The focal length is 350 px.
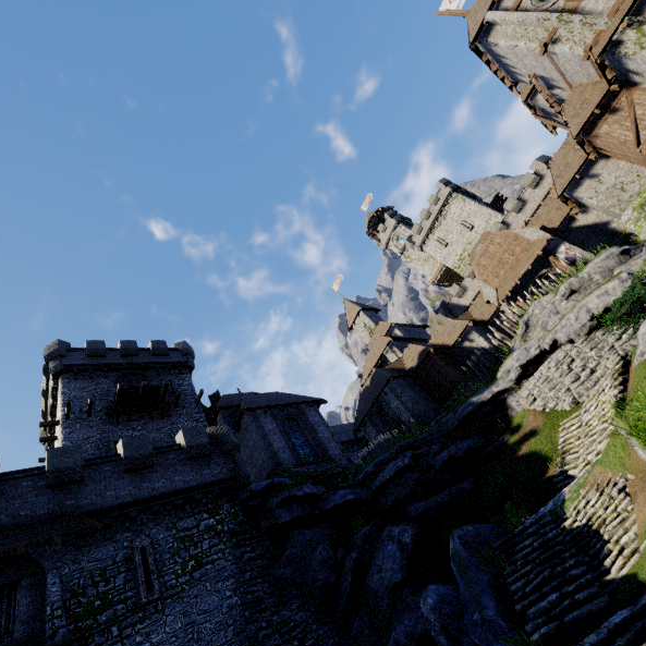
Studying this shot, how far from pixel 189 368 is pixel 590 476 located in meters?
31.1

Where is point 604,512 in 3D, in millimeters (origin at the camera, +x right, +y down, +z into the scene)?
(8027, 5418, 9786)

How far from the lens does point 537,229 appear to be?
2666cm

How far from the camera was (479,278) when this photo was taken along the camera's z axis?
30.1 metres

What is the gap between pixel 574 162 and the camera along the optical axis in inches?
985

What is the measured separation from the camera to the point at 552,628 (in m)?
8.46

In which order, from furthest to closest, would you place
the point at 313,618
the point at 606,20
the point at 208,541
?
the point at 606,20
the point at 208,541
the point at 313,618

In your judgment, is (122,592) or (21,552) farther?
(122,592)

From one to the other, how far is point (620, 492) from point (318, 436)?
1769cm

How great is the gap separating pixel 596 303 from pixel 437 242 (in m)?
41.8

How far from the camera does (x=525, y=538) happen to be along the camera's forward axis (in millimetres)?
11588

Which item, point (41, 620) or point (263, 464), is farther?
point (263, 464)

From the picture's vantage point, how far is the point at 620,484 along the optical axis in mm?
9778

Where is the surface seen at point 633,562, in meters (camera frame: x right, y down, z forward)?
(7.38, 5.70, 8.12)

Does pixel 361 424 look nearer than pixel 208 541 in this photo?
No

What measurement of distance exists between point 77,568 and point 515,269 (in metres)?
31.7

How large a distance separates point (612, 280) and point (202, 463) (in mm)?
22724

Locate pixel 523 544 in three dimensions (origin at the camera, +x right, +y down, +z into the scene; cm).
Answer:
(665, 733, 1135)

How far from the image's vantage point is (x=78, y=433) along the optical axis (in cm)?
2400

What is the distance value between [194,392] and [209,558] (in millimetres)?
17355

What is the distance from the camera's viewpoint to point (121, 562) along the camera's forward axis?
47.1 ft

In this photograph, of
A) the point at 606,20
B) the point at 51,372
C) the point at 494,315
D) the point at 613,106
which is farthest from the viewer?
the point at 494,315

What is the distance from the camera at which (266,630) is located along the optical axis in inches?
558
